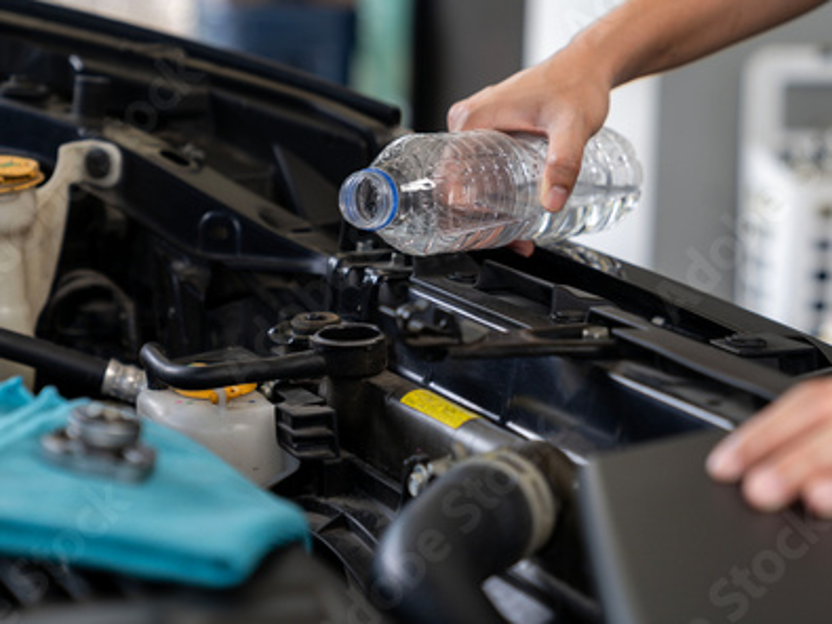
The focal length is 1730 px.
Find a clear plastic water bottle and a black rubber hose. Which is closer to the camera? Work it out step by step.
Clear plastic water bottle: at (485, 190), depth ≈ 123.3 cm
Black rubber hose: at (226, 369), depth ≈ 98.7 cm
Depths: 98.7 < 123.3
Closer: black rubber hose
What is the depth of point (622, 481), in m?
0.828
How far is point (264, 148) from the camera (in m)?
1.310
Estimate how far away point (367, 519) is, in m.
0.992
